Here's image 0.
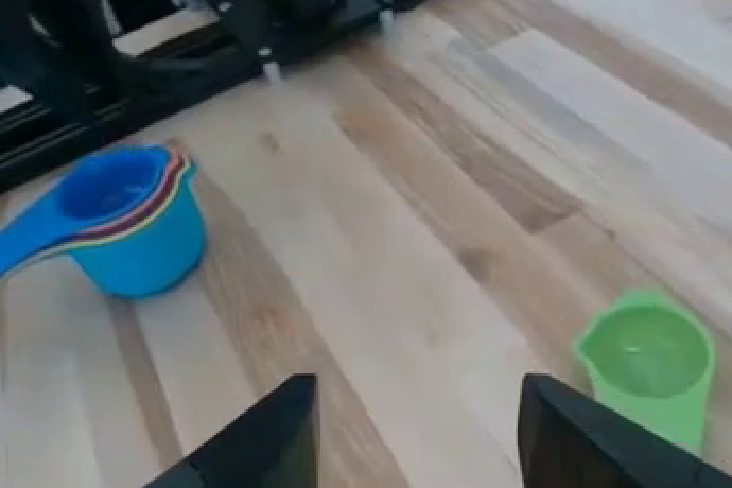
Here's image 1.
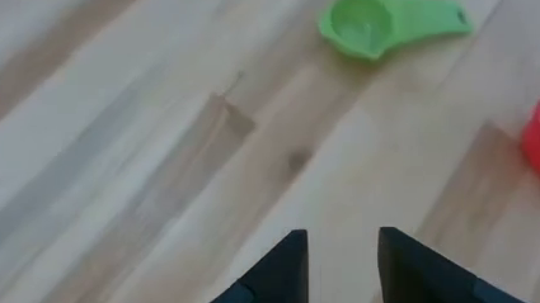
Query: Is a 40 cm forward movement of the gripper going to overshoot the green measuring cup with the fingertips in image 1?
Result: yes
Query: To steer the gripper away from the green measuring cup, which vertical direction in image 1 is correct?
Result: down
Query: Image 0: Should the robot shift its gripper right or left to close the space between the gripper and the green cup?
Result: right
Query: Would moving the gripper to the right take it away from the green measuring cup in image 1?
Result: no
